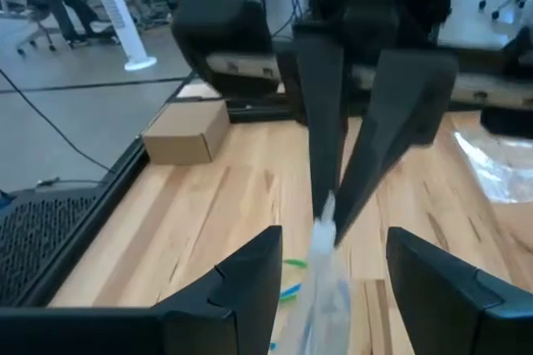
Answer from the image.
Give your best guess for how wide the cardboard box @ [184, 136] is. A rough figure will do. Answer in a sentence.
I'd estimate 127 millimetres.
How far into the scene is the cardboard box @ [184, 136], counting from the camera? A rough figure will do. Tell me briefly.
Close to 490 millimetres.
